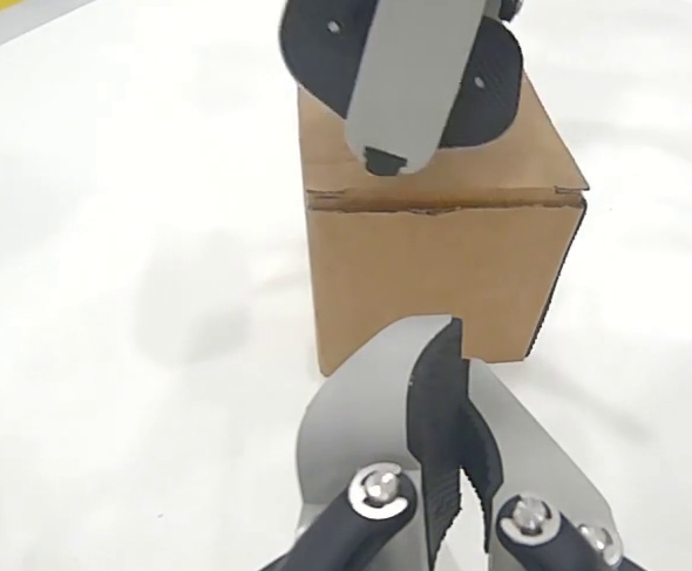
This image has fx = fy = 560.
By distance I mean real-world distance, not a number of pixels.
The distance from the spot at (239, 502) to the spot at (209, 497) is 0.4 inches.
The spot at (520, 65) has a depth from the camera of 5.8 inches.
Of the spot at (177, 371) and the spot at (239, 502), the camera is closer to the spot at (239, 502).
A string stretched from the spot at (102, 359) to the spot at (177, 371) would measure 1.1 inches.
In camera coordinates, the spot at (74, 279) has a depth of 10.0 inches.
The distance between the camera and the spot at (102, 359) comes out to 8.9 inches.
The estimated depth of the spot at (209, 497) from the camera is 7.3 inches.
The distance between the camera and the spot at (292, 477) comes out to 7.5 inches.
